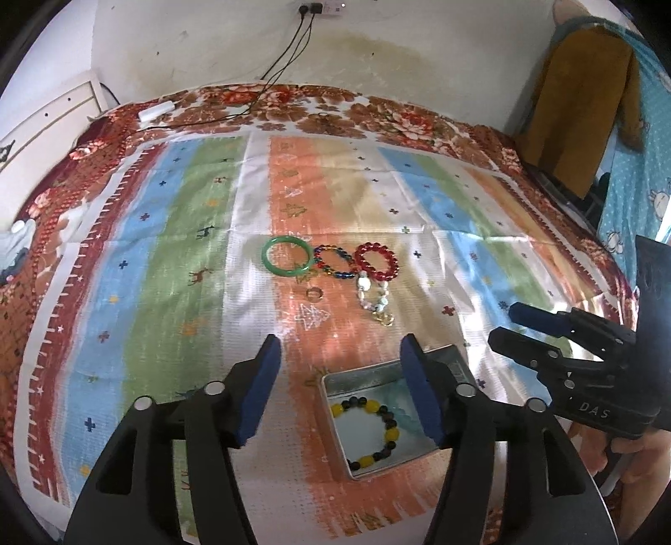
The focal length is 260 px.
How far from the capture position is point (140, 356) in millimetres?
212

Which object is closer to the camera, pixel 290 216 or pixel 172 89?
pixel 290 216

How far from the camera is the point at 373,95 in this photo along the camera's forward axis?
88.7 centimetres

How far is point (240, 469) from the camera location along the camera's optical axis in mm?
170

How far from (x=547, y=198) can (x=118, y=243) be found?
1444mm

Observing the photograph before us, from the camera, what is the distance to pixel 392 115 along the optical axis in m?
0.854

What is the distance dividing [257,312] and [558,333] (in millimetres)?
306

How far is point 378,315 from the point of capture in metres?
0.325

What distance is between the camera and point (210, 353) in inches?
9.40

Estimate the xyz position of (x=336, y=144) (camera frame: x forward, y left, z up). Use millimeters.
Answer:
(648, 10, 366)

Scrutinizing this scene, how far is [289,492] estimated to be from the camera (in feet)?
0.548

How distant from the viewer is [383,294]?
0.349m

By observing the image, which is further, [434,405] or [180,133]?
[180,133]

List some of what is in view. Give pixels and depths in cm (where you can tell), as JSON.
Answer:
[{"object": "red bead bracelet", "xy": [377, 261]}, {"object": "yellow-and-black bead bracelet", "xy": [369, 431]}, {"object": "bedspread", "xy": [189, 251], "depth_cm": 32.3}, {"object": "pearly charm bracelet", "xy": [373, 300]}, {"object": "metal tin", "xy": [336, 423]}, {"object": "small ring", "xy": [313, 294]}]

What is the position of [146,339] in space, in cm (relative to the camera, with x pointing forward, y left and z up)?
(22.6, 22.0, -7.1)

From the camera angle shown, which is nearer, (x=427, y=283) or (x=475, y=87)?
(x=427, y=283)

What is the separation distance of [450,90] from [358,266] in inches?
43.53

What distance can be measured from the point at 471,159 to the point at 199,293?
1.072 metres
